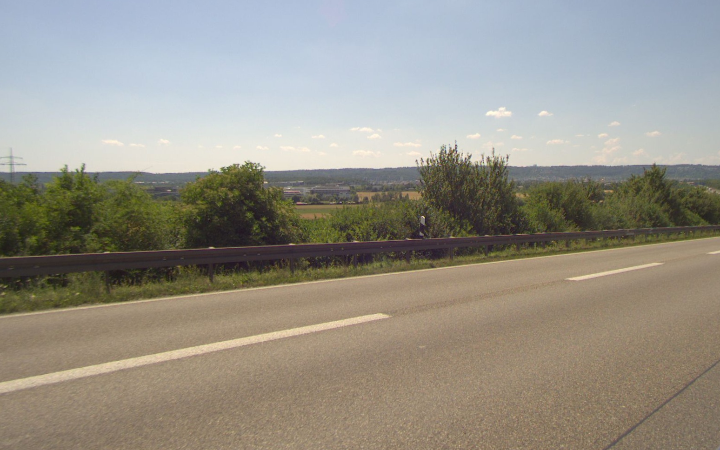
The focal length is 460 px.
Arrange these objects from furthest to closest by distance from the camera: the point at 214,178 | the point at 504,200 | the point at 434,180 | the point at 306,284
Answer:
the point at 504,200
the point at 434,180
the point at 214,178
the point at 306,284

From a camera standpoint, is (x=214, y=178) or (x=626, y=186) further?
(x=626, y=186)

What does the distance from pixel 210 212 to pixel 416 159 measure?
1259cm

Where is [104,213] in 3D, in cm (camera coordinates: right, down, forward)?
(-665, -29, 1219)

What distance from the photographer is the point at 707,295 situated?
8.41 m

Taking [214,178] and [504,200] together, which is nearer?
[214,178]

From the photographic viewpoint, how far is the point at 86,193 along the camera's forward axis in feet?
39.2

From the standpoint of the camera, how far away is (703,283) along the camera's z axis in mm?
9845

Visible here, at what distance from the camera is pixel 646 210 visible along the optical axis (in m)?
35.3

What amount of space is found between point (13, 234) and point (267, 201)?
6037 millimetres

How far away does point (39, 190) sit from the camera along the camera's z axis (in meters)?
12.0

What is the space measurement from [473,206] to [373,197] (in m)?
5.19

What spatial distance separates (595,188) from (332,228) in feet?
80.2

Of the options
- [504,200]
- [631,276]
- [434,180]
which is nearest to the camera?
[631,276]

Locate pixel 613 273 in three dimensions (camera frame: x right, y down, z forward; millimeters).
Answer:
(6383, 1166, 11516)

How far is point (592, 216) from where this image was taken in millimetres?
28571

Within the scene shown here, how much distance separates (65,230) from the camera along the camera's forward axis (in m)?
11.4

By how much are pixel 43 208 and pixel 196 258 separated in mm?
5109

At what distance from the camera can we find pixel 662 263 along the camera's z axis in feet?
45.2

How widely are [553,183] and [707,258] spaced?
47.3 ft

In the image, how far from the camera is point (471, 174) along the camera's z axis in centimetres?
2356

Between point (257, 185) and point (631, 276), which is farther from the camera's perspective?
point (257, 185)

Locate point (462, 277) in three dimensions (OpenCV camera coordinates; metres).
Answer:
(2.39, 1.18, 10.70)
